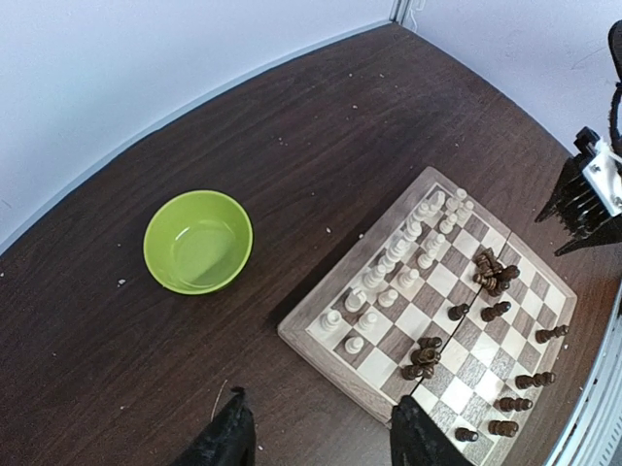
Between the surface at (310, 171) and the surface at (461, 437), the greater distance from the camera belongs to the surface at (310, 171).
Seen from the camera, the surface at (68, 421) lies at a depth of 25.1 centimetres.
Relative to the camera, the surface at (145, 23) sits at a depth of 30.9 centimetres.
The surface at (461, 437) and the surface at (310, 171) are 35.9 centimetres apart.
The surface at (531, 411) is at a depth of 31.0 centimetres.
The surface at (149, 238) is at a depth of 30.6 centimetres.
